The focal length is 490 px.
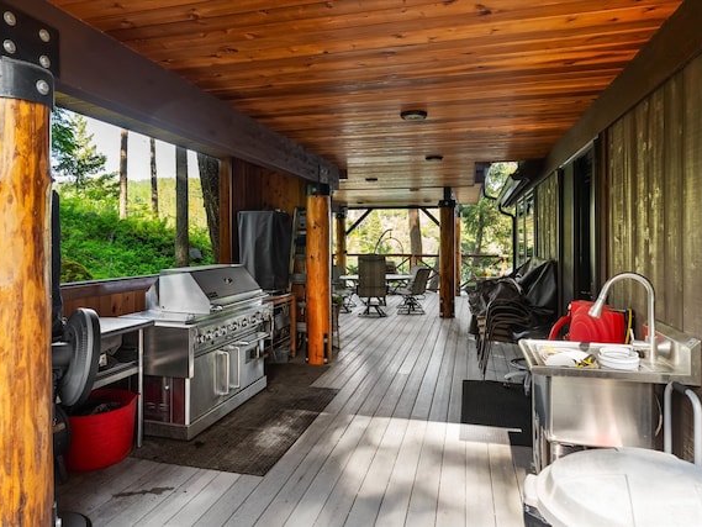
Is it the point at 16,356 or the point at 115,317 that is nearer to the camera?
the point at 16,356

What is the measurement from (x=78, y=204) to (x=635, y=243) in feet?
12.2

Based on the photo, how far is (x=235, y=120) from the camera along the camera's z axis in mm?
3481

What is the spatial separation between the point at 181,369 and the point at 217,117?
1710 millimetres

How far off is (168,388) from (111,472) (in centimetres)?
66

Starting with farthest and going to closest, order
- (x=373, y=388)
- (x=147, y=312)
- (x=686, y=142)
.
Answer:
(x=373, y=388) > (x=147, y=312) > (x=686, y=142)

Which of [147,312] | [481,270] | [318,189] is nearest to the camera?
[147,312]

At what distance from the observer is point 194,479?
2.76 metres

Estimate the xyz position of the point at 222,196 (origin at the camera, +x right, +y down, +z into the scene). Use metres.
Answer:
(-1.44, -0.75, 5.43)

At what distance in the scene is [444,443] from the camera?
3.28 metres

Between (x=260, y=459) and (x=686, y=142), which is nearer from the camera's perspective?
(x=686, y=142)

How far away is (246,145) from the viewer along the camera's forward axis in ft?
11.9

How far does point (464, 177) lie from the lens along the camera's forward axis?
284 inches

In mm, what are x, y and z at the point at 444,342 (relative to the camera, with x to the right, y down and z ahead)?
(1268, 1069, 6658)

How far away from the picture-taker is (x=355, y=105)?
3391mm

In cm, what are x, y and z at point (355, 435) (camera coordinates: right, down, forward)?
(3, 120, 341)

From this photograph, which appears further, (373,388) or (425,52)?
(373,388)

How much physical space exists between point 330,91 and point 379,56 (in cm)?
64

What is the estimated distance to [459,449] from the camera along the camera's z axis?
3190mm

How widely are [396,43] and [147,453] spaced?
9.29ft

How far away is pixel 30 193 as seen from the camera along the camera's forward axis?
66.9 inches

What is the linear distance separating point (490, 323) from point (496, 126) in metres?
1.75

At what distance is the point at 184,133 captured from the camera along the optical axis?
293 centimetres
